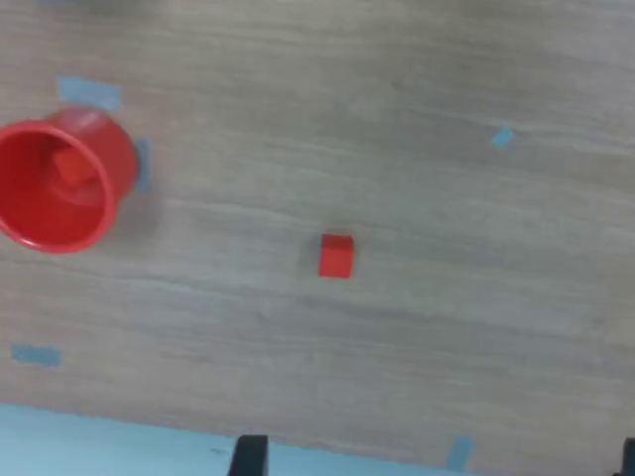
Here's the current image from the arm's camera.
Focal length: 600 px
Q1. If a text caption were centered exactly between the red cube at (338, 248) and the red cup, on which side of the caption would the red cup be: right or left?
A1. left

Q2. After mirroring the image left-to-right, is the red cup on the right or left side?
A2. right

